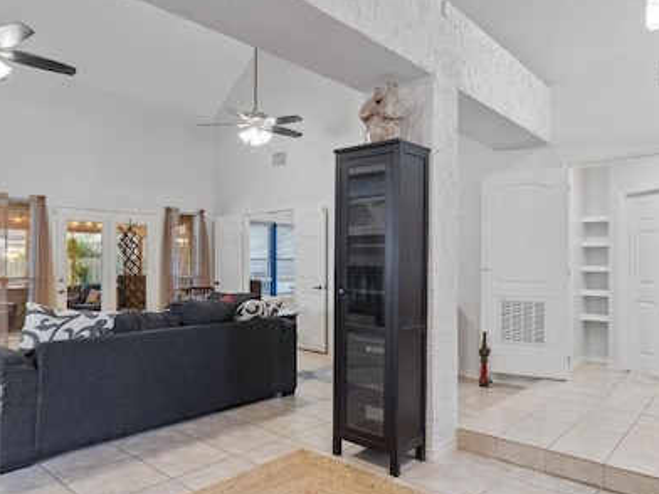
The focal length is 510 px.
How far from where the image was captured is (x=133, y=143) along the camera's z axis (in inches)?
313

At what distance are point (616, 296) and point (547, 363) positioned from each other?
1427 millimetres

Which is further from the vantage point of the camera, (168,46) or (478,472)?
(168,46)

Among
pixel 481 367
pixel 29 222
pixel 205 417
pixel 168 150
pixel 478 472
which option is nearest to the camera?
pixel 478 472

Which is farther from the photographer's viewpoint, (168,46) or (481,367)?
(168,46)

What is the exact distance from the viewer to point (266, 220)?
8.51 metres

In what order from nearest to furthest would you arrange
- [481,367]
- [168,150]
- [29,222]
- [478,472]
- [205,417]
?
[478,472] → [205,417] → [481,367] → [29,222] → [168,150]

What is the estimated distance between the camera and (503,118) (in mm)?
4378

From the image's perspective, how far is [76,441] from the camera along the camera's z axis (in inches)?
133

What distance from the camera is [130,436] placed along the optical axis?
12.2 feet

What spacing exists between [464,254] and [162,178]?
16.9 feet

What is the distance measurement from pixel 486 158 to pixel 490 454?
3.27m

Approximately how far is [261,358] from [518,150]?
342 cm

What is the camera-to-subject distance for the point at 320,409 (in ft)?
14.7

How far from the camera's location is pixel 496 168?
5569mm

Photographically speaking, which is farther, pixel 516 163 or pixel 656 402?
pixel 516 163

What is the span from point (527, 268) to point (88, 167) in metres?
6.15

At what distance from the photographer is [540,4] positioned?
4874 millimetres

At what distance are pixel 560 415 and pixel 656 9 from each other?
2863 mm

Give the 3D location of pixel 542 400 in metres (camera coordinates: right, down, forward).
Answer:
(1.81, 1.32, 4.36)

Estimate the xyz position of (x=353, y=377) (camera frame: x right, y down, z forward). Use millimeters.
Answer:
(162, 886, 3431)

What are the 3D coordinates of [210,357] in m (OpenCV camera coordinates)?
(-0.98, 0.91, 4.15)

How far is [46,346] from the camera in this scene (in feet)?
10.7
